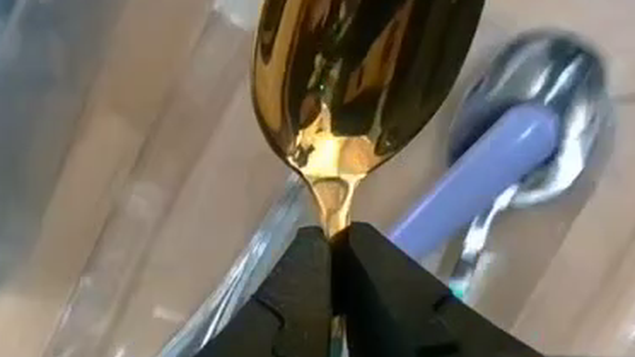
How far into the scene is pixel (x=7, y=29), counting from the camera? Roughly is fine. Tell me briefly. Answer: Pixel (x=7, y=29) has a depth from the camera of 16 cm.
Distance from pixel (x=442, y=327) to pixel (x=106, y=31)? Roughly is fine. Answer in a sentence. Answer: Measured in 3D, the distance from pixel (x=106, y=31) to pixel (x=442, y=327) is 17 cm.
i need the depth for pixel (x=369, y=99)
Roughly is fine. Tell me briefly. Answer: Pixel (x=369, y=99) sits 10 cm from the camera.
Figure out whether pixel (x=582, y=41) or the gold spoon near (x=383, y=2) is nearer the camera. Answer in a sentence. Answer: When the gold spoon near (x=383, y=2) and pixel (x=582, y=41) are compared by distance to the camera, the closer is the gold spoon near (x=383, y=2).
